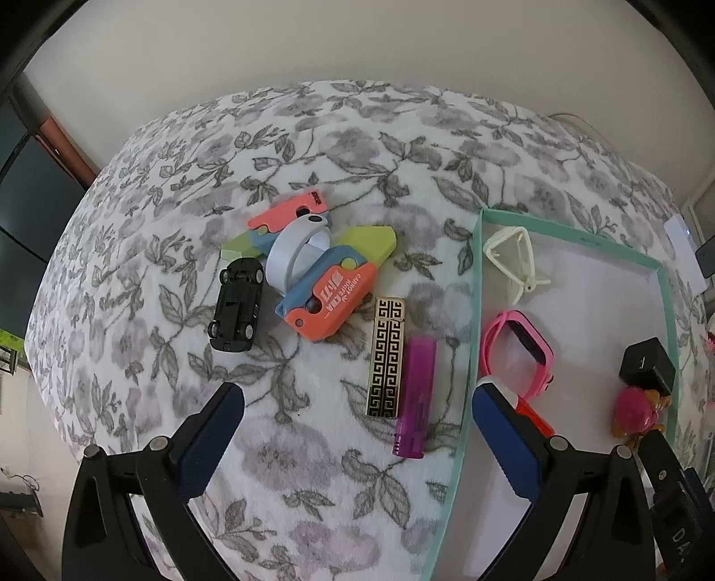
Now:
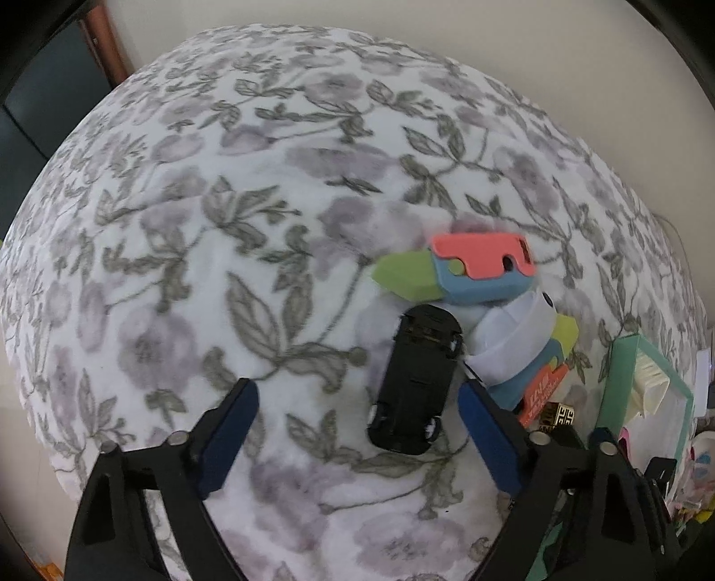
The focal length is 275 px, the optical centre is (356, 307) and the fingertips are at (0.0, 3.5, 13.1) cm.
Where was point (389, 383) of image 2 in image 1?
[218, 309]
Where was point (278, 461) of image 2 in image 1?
[185, 385]
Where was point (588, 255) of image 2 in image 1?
[419, 174]
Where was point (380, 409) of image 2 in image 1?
[216, 326]
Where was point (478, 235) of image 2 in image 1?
[280, 204]
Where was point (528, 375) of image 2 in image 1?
[310, 277]
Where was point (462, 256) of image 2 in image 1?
[265, 222]
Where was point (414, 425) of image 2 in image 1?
[231, 329]
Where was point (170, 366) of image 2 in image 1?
[136, 347]
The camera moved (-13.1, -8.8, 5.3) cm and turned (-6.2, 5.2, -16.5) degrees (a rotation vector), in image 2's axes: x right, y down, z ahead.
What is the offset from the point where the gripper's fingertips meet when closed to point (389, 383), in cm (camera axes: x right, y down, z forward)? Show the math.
In image 1: (218, 309)
Lens distortion: too large to triangulate
Estimated depth ≈ 12.6 cm
Right of the camera = (x - centre x) × depth / focal length = (389 - 356) × 12.6 / 275 = 1.5 cm
Down from the camera = (y - centre y) × depth / focal length = (383 - 307) × 12.6 / 275 = 3.5 cm
From the fingertips = (right, down, depth) - fingertips = (1.5, 3.5, 12.6) - (0.0, 3.5, 13.1) = (1.5, 0.0, -0.5) cm
Would closing now pinch that exact spot? yes
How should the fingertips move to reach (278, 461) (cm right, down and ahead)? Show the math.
In image 1: (185, 385)
Lens distortion: too large to triangulate
Estimated depth ≈ 13.4 cm
Right of the camera ≈ -4.4 cm
Down from the camera ≈ 8.7 cm
From the fingertips = (right, down, depth) - fingertips = (-4.4, 8.7, 13.4) - (0.0, 3.5, 13.1) = (-4.4, 5.2, 0.3) cm
Would closing now pinch that exact spot? no
